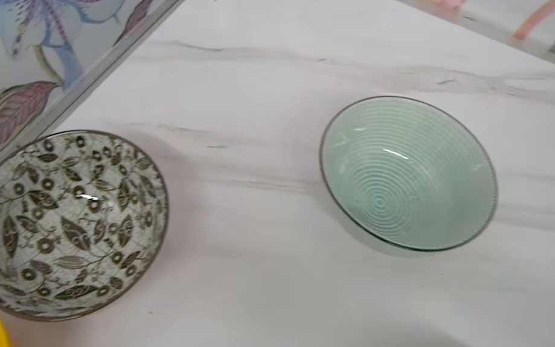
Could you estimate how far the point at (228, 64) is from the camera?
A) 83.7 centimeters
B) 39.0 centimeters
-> B)
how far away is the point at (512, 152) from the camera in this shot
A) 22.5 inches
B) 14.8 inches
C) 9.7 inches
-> B)
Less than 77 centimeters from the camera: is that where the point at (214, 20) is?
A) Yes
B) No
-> A)
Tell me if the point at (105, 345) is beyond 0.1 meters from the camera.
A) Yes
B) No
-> A)
